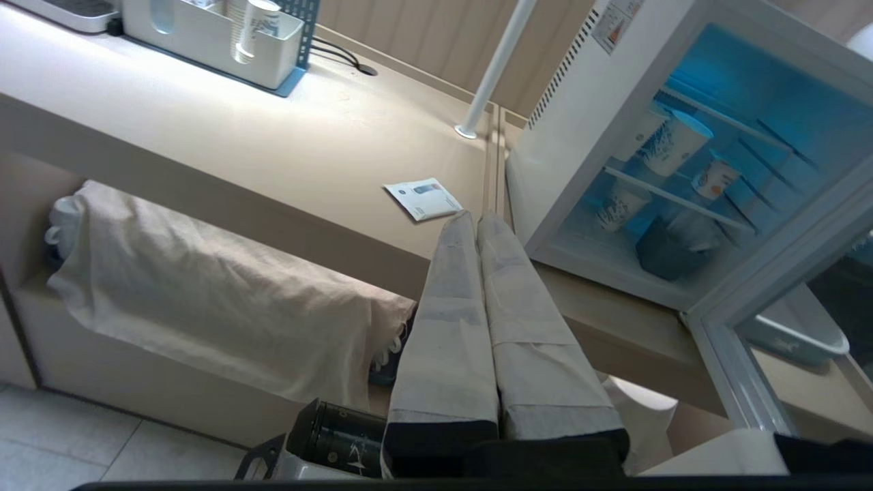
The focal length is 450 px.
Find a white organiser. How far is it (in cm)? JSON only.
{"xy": [177, 26], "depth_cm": 79.1}
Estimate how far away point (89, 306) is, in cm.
93.2
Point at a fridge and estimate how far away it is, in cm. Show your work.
Location: (689, 164)
Opposite edges: (542, 94), (834, 259)
Size in the image = √((834 − 542)² + (259 − 94)²) = 335 px
Physical size ≈ 54.0 cm
Depth = focal length × physical size / size in the image = 450 × 54.0 / 335 = 72.5 cm
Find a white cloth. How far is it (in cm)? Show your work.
Location: (168, 284)
Opposite edges: (58, 243), (370, 358)
Size in the image = √((370 − 58)² + (358 − 243)²) = 333 px
Physical size ≈ 68.4 cm
Depth = focal length × physical size / size in the image = 450 × 68.4 / 333 = 92.4 cm
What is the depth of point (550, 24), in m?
1.09
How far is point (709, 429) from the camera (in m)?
1.17
